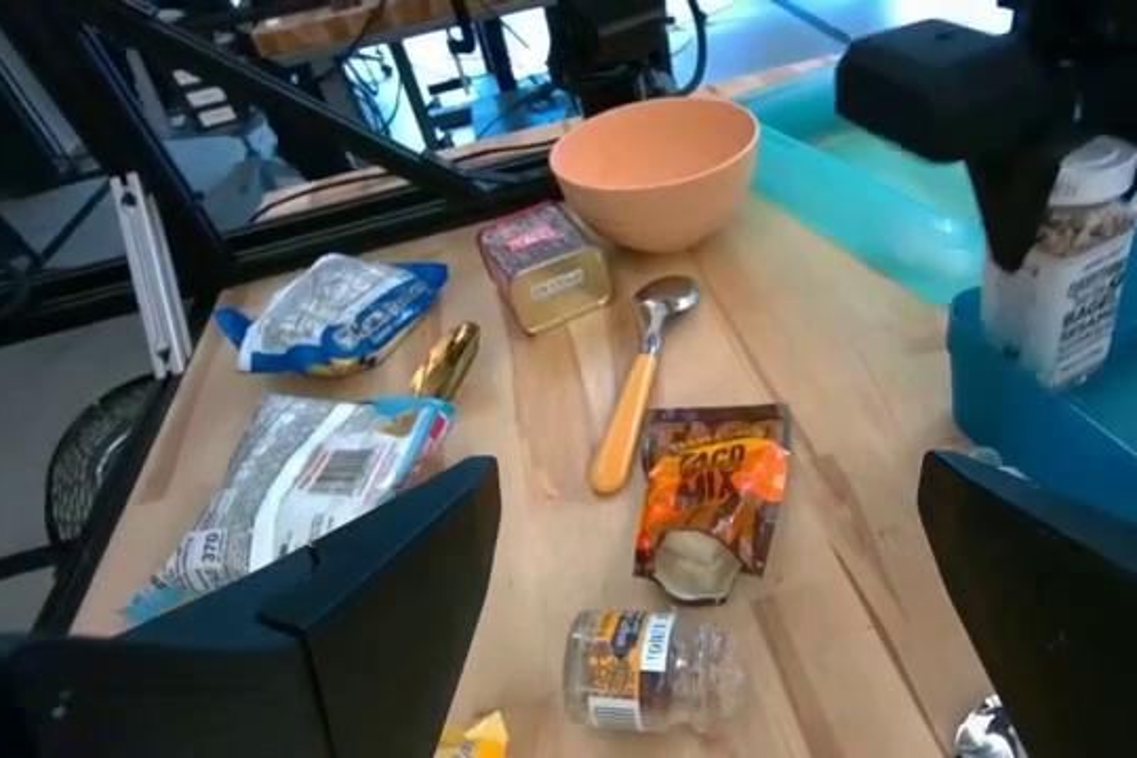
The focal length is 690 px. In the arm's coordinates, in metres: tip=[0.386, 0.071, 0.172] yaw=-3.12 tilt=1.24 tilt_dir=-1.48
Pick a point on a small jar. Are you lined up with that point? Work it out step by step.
Small jar: at (653, 674)
Where the gripper would land if lowered vertically: below the picture
Offset right in the picture ≈ -0.044 m
Offset up in the picture ≈ 0.043 m
Picture right, in the arm's axes = (cos(yaw), sin(yaw)) = (cos(-3.12), sin(-3.12)) = (-1.000, -0.022)
Picture up, in the arm's axes = (-sin(yaw), cos(yaw)) = (0.022, -1.000)
Move = offset right × picture right + offset up × picture up = -0.044 × (-1.000, -0.022) + 0.043 × (0.022, -1.000) = (0.045, -0.042) m
New position = tip + move = (0.386, 0.071) + (0.045, -0.042) = (0.431, 0.029) m
Length of the move = √(0.045² + (-0.042)²) = 0.062 m
Lined up (within 0.02 m)? 0.062 ≥ 0.02, so no
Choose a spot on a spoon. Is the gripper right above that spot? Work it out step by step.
Spoon: at (668, 295)
Where the gripper would land if lowered vertically: below the picture
Offset right in the picture ≈ -0.043 m
Offset up in the picture ≈ 0.312 m
Picture right, in the arm's axes = (cos(yaw), sin(yaw)) = (cos(-3.12), sin(-3.12)) = (-1.000, -0.022)
Picture up, in the arm's axes = (-sin(yaw), cos(yaw)) = (0.022, -1.000)
Move = offset right × picture right + offset up × picture up = -0.043 × (-1.000, -0.022) + 0.312 × (0.022, -1.000) = (0.050, -0.311) m
New position = tip + move = (0.386, 0.071) + (0.050, -0.311) = (0.436, -0.240) m
Length of the move = √(0.050² + (-0.311)²) = 0.315 m
Lined up (within 0.02 m)? 0.315 ≥ 0.02, so no
